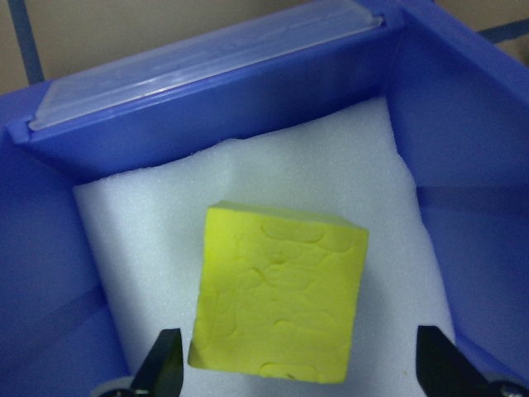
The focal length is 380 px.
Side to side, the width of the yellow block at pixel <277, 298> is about 58 millimeters.
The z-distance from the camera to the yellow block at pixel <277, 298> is 141 millimeters.
